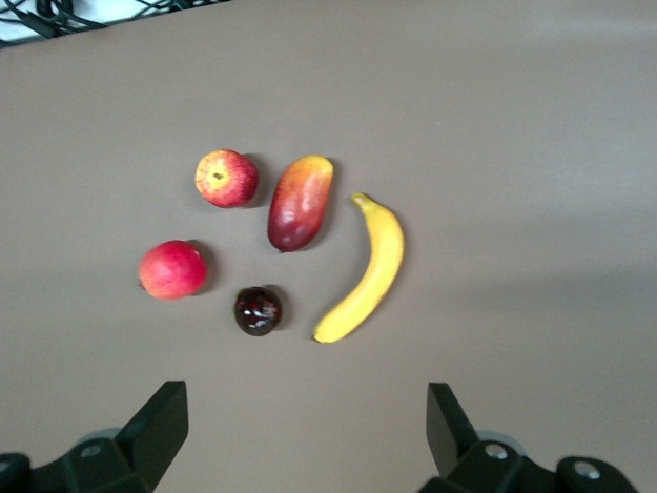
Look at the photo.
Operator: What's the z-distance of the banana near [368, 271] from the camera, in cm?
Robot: approximately 48.1 cm
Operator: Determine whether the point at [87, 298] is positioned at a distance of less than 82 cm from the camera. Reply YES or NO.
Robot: YES
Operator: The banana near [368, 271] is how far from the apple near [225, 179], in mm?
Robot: approximately 198 mm
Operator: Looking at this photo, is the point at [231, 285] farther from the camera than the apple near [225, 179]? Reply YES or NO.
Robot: YES
